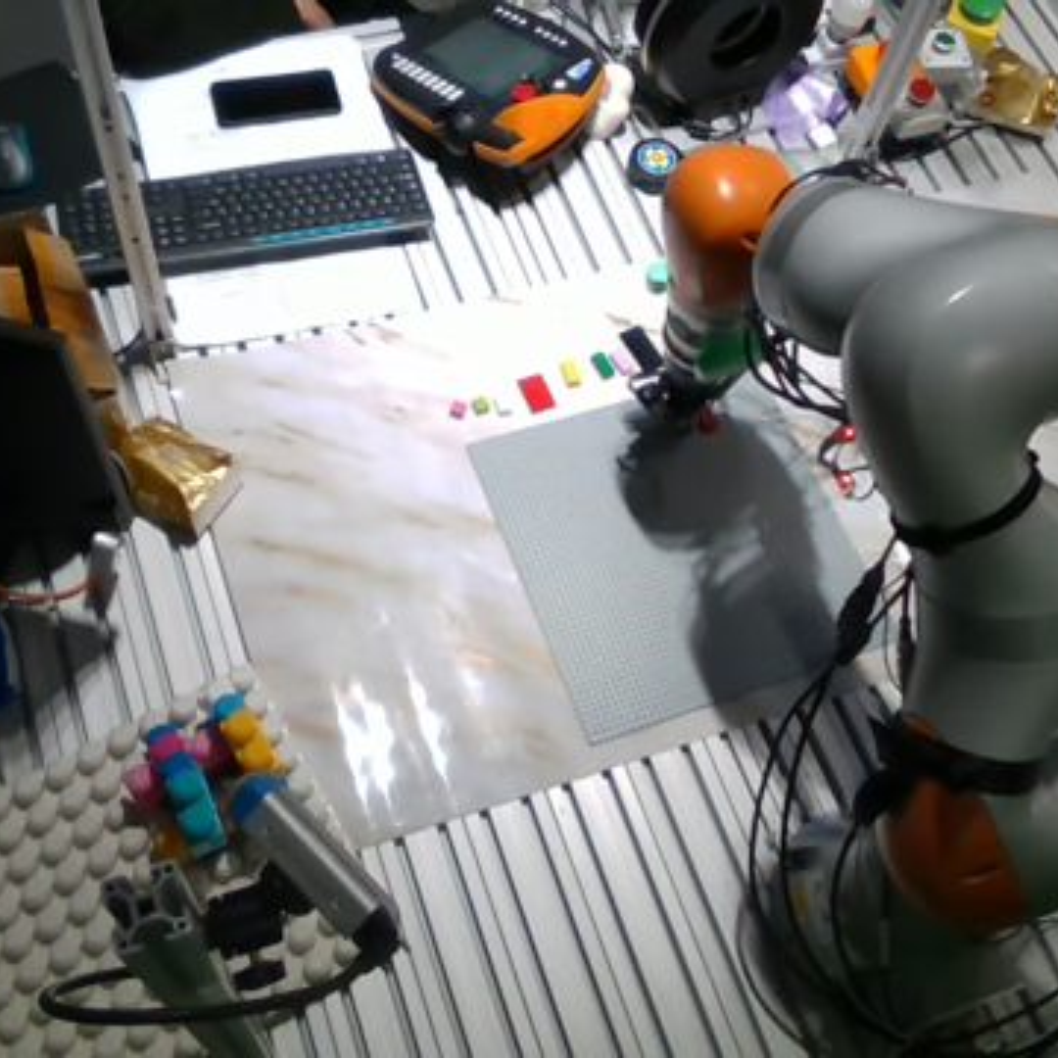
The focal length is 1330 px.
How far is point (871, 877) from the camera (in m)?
0.997
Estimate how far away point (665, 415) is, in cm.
149.4
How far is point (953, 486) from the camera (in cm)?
85.5
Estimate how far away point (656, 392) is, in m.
1.463
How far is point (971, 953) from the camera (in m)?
0.976
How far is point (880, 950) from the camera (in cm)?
115.3
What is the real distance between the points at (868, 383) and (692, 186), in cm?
38.3
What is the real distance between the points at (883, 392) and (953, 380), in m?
0.043
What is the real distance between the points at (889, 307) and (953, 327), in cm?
4.4
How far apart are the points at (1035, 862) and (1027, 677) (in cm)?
14.0
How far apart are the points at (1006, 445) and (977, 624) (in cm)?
13.3
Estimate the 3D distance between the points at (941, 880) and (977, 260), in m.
0.434
